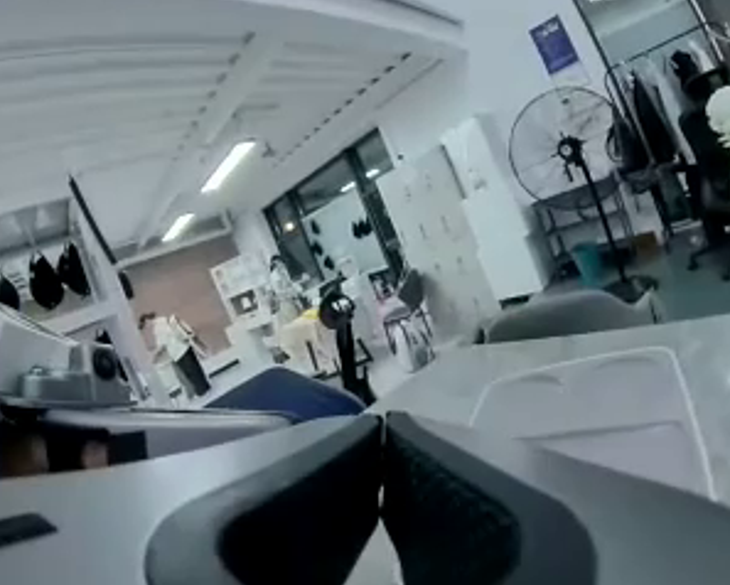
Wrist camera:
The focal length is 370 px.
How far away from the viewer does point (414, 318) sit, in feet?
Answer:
13.3ft.
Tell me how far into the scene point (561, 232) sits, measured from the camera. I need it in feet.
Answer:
Around 10.1ft.
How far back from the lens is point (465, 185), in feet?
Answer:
Close to 10.8ft.
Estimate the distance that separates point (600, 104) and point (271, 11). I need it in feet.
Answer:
Around 8.6ft.
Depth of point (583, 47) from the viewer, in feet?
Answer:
About 7.7ft.
